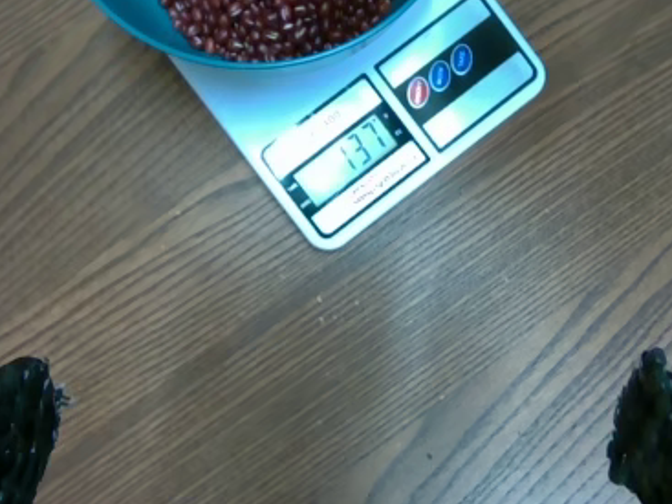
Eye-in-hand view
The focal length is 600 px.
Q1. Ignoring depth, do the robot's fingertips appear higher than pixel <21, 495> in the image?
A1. Yes

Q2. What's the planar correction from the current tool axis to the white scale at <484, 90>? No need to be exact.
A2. 7 centimetres to the right, 2 centimetres down

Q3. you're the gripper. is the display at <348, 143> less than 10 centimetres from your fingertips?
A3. No

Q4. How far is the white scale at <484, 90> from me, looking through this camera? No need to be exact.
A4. 31 centimetres

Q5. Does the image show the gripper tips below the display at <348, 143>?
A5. Yes

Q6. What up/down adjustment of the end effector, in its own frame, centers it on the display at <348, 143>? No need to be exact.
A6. 4 centimetres down

